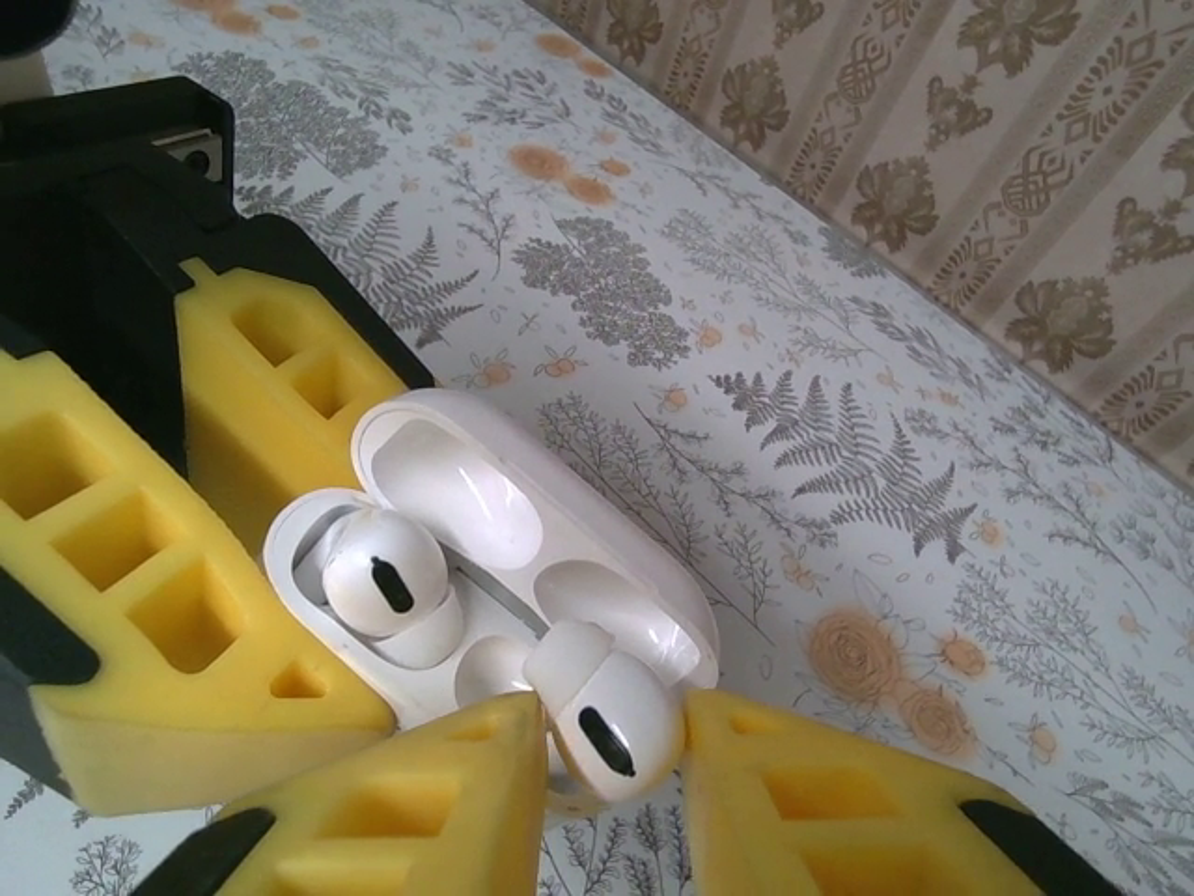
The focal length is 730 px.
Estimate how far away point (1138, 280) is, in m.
0.446
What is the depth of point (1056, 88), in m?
0.434
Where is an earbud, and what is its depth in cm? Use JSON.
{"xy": [616, 717], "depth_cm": 8.6}
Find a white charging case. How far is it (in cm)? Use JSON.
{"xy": [441, 458], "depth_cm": 9.5}
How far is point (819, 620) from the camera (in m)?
0.326
